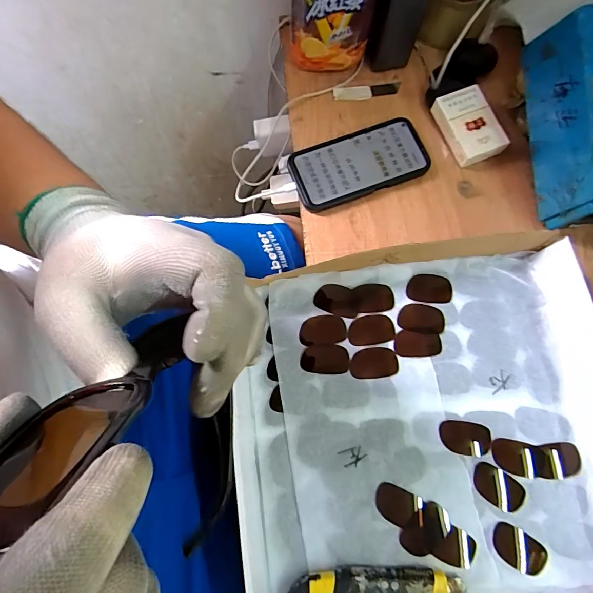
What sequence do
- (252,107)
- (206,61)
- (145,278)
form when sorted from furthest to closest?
1. (252,107)
2. (206,61)
3. (145,278)

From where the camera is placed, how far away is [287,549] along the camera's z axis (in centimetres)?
34.2

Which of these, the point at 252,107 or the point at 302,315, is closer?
the point at 302,315

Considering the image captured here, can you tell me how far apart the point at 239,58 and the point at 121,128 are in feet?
0.91

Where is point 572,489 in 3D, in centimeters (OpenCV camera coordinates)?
(26.7, 18.7, 35.5)

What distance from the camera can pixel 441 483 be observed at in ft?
1.17

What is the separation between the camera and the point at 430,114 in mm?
474

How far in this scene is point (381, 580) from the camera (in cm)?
32.4

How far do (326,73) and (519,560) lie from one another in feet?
1.95

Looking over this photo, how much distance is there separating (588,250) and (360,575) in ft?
1.42

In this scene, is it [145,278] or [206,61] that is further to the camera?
[206,61]

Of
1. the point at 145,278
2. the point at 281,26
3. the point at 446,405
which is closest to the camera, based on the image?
the point at 145,278

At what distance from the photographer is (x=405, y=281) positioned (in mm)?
406

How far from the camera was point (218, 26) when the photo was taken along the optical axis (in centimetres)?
53.5

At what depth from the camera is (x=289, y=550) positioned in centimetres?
34.1

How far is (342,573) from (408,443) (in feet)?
0.43

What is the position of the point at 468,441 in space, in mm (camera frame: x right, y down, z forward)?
(172, 145, 366)

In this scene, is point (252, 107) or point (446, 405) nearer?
point (446, 405)

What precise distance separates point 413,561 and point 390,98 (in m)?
0.53

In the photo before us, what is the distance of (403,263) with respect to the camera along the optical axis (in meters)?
0.40

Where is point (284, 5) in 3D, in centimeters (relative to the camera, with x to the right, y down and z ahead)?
(-1.7, -40.1, 50.4)

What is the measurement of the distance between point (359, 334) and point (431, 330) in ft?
0.26

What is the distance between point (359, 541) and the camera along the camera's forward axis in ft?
1.12
